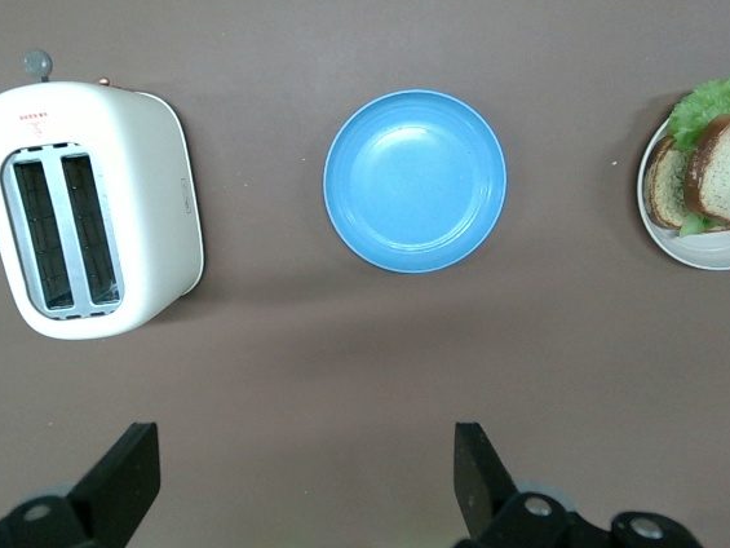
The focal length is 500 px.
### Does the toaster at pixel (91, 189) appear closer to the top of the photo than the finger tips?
Yes.

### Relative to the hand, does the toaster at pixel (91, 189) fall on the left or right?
It's left for the toaster at pixel (91, 189).

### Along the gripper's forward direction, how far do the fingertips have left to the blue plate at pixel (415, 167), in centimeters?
That'd be 40.5 centimeters.

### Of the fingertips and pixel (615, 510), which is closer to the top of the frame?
The fingertips are nearer the top of the frame than pixel (615, 510).

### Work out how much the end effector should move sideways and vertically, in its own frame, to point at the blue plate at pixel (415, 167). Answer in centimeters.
It's 9.3 centimeters right and 11.1 centimeters up.

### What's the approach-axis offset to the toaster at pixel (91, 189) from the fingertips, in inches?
11.1 inches from the fingertips.

